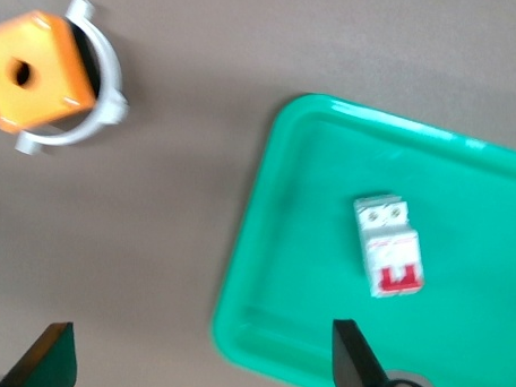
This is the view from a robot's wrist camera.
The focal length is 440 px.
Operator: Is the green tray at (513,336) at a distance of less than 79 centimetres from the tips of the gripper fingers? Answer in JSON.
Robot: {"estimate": true}
